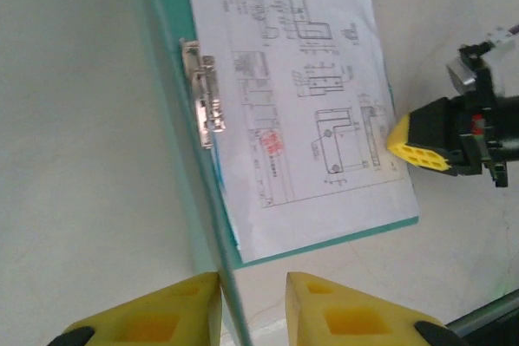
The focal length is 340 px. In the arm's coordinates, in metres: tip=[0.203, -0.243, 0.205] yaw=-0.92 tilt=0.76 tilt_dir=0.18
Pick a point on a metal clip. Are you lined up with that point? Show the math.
Metal clip: pixel (199, 67)
Going straight down, the gripper lands at: (158, 256)
Gap right in the picture ≈ 0.027 m
Gap up in the picture ≈ 0.159 m
Picture right, in the arm's axes = (cos(yaw), sin(yaw)) = (cos(-0.92), sin(-0.92)) = (0.606, -0.796)
Picture up, in the arm's axes = (-sin(yaw), cos(yaw)) = (0.796, 0.606)
Move = gap right × picture right + gap up × picture up = 0.027 × (0.606, -0.796) + 0.159 × (0.796, 0.606) = (0.143, 0.075) m
Target = tip + move = (0.203, -0.243) + (0.143, 0.075) = (0.346, -0.168) m
Length of the move = √(0.143² + 0.075²) = 0.161 m
Lined up (within 0.02 m)? 0.161 ≥ 0.02, so no
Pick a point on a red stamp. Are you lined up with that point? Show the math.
Red stamp: pixel (272, 143)
Going straight down, the gripper lands at: (158, 256)
Gap right in the picture ≈ 0.098 m
Gap up in the picture ≈ 0.097 m
Picture right, in the arm's axes = (cos(yaw), sin(yaw)) = (cos(-0.92), sin(-0.92)) = (0.606, -0.796)
Picture up, in the arm's axes = (-sin(yaw), cos(yaw)) = (0.796, 0.606)
Move = gap right × picture right + gap up × picture up = 0.098 × (0.606, -0.796) + 0.097 × (0.796, 0.606) = (0.137, -0.019) m
Target = tip + move = (0.203, -0.243) + (0.137, -0.019) = (0.340, -0.262) m
Length of the move = √(0.137² + (-0.019)²) = 0.138 m
Lined up (within 0.02 m)? 0.138 ≥ 0.02, so no
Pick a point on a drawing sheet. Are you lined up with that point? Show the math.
Drawing sheet: pixel (285, 23)
Going straight down, the gripper lands at: (158, 256)
Gap right in the picture ≈ 0.115 m
Gap up in the picture ≈ 0.223 m
Picture right, in the arm's axes = (cos(yaw), sin(yaw)) = (cos(-0.92), sin(-0.92)) = (0.606, -0.796)
Picture up, in the arm's axes = (-sin(yaw), cos(yaw)) = (0.796, 0.606)
Move = gap right × picture right + gap up × picture up = 0.115 × (0.606, -0.796) + 0.223 × (0.796, 0.606) = (0.247, 0.044) m
Target = tip + move = (0.203, -0.243) + (0.247, 0.044) = (0.450, -0.199) m
Length of the move = √(0.247² + 0.044²) = 0.251 m
Lined up (within 0.02 m)? 0.251 ≥ 0.02, so no
